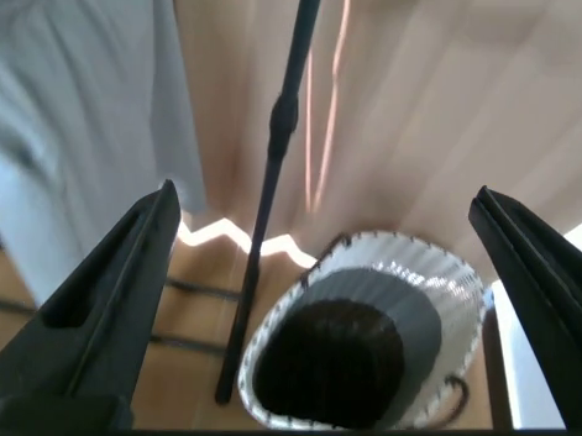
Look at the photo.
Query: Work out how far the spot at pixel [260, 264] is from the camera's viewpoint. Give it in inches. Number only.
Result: 48.0
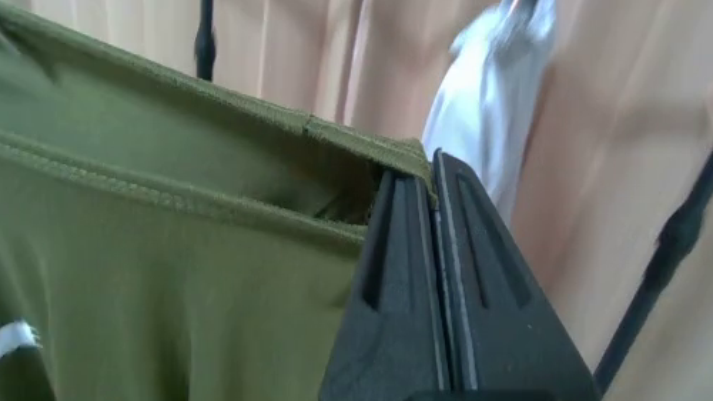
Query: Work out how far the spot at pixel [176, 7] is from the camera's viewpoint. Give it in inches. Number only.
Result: 43.5
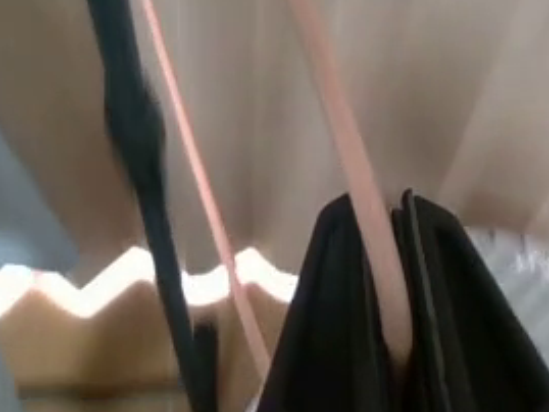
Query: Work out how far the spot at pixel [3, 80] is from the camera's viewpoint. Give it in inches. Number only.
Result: 29.8
